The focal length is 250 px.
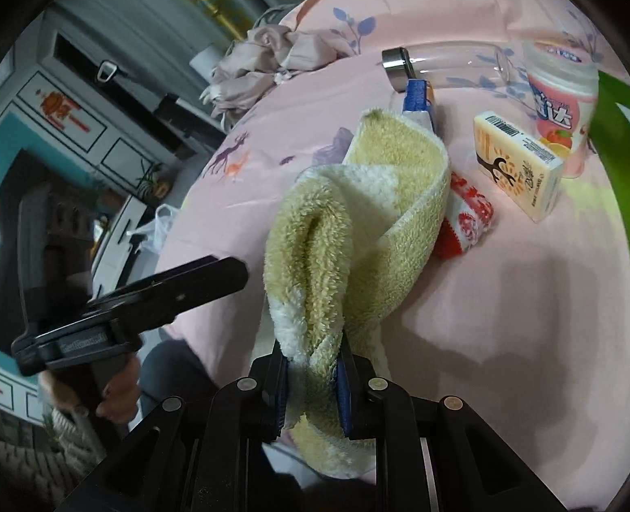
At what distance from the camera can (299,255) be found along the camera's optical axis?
0.096 m

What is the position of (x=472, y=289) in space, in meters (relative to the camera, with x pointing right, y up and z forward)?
(0.098, -0.019, 0.133)

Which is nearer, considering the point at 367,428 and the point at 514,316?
the point at 367,428

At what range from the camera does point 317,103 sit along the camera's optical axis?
1.184 ft

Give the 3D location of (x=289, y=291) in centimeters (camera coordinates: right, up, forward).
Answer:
(-0.9, -1.3, 9.3)

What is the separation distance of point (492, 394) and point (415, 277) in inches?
3.27

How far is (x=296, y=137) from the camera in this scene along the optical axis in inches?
13.19

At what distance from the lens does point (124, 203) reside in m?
1.619

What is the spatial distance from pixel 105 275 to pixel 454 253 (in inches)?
85.43

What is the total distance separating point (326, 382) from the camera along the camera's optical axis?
90mm

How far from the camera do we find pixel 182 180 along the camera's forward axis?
190.3 centimetres

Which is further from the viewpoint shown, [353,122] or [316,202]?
[353,122]

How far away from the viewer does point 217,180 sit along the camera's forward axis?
1.314 feet

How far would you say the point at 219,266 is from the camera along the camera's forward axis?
4.59 inches

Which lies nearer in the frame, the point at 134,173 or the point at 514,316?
the point at 514,316

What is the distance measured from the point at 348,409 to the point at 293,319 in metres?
0.039

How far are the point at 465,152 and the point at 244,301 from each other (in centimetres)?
24.7

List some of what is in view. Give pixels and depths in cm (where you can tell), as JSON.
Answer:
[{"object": "red-white wrapper", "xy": [467, 218], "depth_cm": 13.6}, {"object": "yellow-and-white plush towel", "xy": [353, 221]}, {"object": "cream carton", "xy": [518, 165]}]
